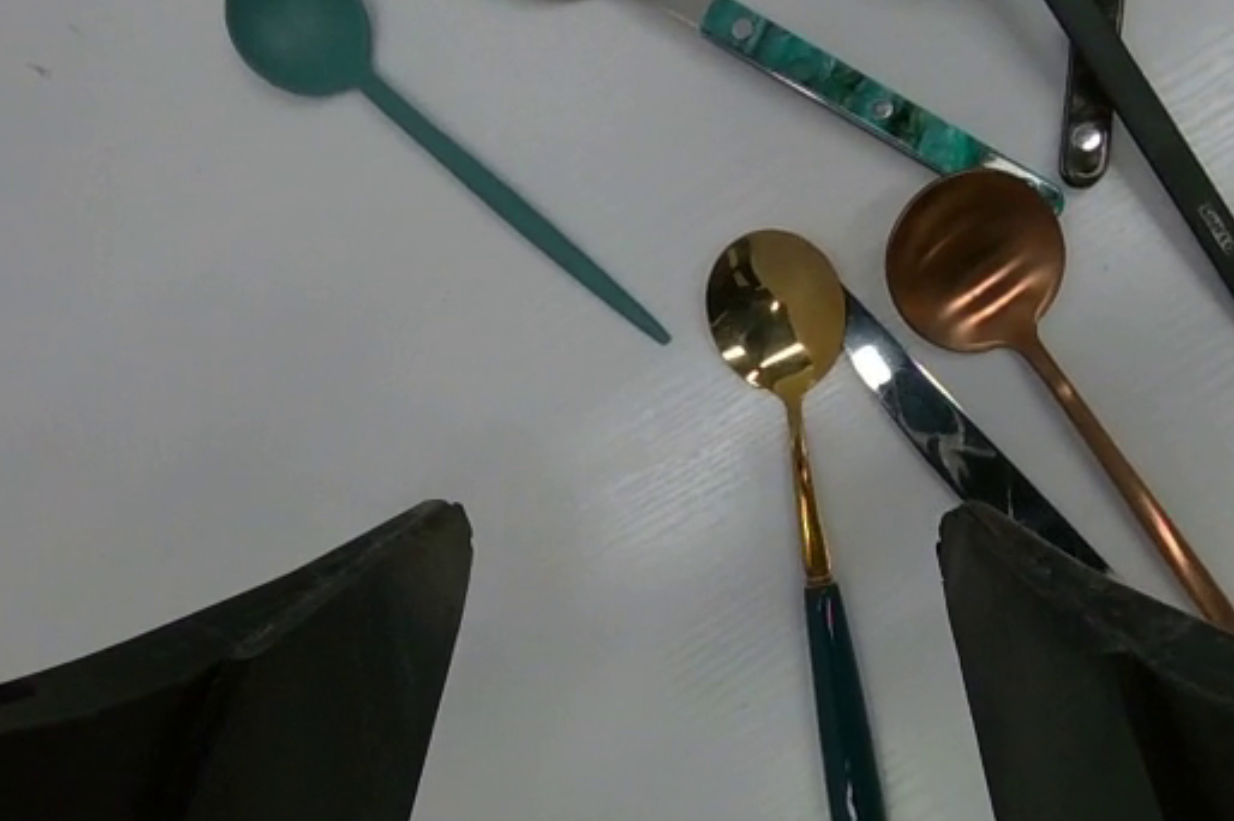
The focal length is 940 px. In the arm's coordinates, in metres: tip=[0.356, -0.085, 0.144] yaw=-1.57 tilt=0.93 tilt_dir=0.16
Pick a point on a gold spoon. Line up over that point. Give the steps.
Gold spoon: pixel (978, 248)
Where the gripper would land: (809, 473)
Gap right in the picture ≈ 0.048 m
Gap up in the picture ≈ 0.060 m
Picture right, in the arm's axes = (cos(yaw), sin(yaw)) = (cos(-1.57), sin(-1.57)) = (0.001, -1.000)
Picture up, in the arm's axes = (-sin(yaw), cos(yaw)) = (1.000, 0.001)
Move = gap right * picture right + gap up * picture up = 0.048 * (0.001, -1.000) + 0.060 * (1.000, 0.001) = (0.060, -0.048) m
New position = tip + move = (0.356, -0.085) + (0.060, -0.048) = (0.416, -0.133) m
Length of the move = sqrt(0.060^2 + (-0.048)^2) = 0.077 m
Lined up to begin with (within 0.02 m)? 0.077 >= 0.02, so no
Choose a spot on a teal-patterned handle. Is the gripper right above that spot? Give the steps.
Teal-patterned handle: pixel (733, 22)
Where the gripper would land: (809, 473)
Gap right in the picture ≈ -0.019 m
Gap up in the picture ≈ 0.129 m
Picture right, in the arm's axes = (cos(yaw), sin(yaw)) = (cos(-1.57), sin(-1.57)) = (0.001, -1.000)
Picture up, in the arm's axes = (-sin(yaw), cos(yaw)) = (1.000, 0.001)
Move = gap right * picture right + gap up * picture up = -0.019 * (0.001, -1.000) + 0.129 * (1.000, 0.001) = (0.129, 0.019) m
New position = tip + move = (0.356, -0.085) + (0.129, 0.019) = (0.485, -0.066) m
Length of the move = sqrt(0.129^2 + 0.019^2) = 0.130 m
Lined up (within 0.02 m)? 0.130 >= 0.02, so no
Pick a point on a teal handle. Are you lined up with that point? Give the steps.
Teal handle: pixel (459, 164)
Where the gripper would land: (809, 473)
Gap right in the picture ≈ -0.108 m
Gap up in the picture ≈ 0.096 m
Picture right, in the arm's axes = (cos(yaw), sin(yaw)) = (cos(-1.57), sin(-1.57)) = (0.001, -1.000)
Picture up, in the arm's axes = (-sin(yaw), cos(yaw)) = (1.000, 0.001)
Move = gap right * picture right + gap up * picture up = -0.108 * (0.001, -1.000) + 0.096 * (1.000, 0.001) = (0.096, 0.108) m
New position = tip + move = (0.356, -0.085) + (0.096, 0.108) = (0.452, 0.023) m
Length of the move = sqrt(0.096^2 + 0.108^2) = 0.144 m
Lined up (within 0.02 m)? 0.144 >= 0.02, so no
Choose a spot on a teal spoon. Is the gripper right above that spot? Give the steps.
Teal spoon: pixel (301, 27)
Where the gripper would land: (809, 473)
Gap right in the picture ≈ -0.155 m
Gap up in the picture ≈ 0.138 m
Picture right, in the arm's axes = (cos(yaw), sin(yaw)) = (cos(-1.57), sin(-1.57)) = (0.001, -1.000)
Picture up, in the arm's axes = (-sin(yaw), cos(yaw)) = (1.000, 0.001)
Move = gap right * picture right + gap up * picture up = -0.155 * (0.001, -1.000) + 0.138 * (1.000, 0.001) = (0.138, 0.155) m
New position = tip + move = (0.356, -0.085) + (0.138, 0.155) = (0.494, 0.070) m
Length of the move = sqrt(0.138^2 + 0.155^2) = 0.208 m
Lined up (within 0.02 m)? 0.208 >= 0.02, so no
